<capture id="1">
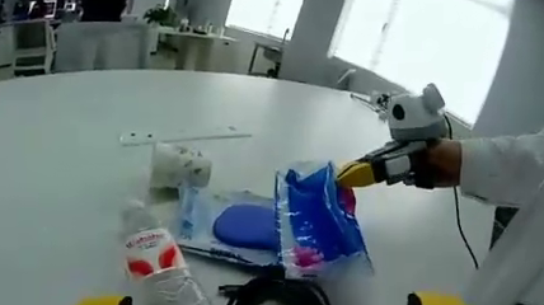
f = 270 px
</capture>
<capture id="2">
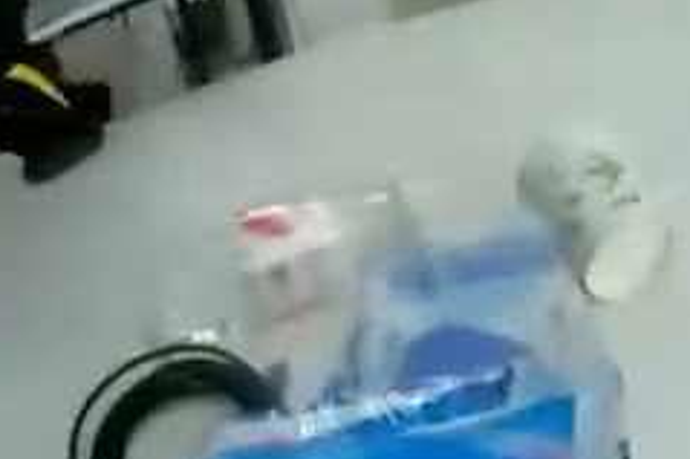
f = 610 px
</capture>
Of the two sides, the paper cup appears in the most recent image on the right.
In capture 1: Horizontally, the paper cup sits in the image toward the left.
